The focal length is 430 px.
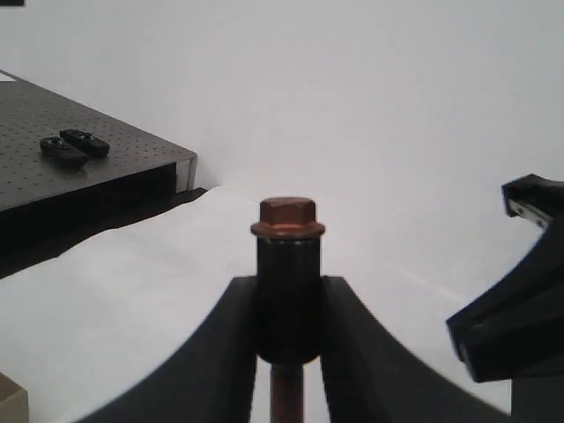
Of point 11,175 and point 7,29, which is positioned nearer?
point 11,175

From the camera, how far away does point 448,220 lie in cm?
67.9

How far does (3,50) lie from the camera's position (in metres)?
1.11

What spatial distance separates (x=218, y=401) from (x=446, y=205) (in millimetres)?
663

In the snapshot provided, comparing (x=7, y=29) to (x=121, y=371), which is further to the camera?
(x=7, y=29)

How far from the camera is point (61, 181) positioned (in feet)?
2.21

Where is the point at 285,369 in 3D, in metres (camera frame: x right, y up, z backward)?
(0.001, -0.045, -0.111)

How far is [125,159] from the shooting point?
2.600ft

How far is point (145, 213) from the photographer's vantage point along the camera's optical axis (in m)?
0.76

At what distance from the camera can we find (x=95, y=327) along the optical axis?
0.50 m

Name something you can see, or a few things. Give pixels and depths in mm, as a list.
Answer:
- black sleeve (288, 304): 107 mm

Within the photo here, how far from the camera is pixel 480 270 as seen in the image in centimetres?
67.8

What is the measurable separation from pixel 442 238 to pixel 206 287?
374mm

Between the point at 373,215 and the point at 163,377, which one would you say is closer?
the point at 163,377

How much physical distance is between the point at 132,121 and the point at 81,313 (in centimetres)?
54.1

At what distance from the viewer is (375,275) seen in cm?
72.4

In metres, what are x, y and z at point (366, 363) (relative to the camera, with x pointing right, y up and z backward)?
(0.014, -0.029, -0.075)

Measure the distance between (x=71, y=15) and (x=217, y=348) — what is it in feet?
3.50
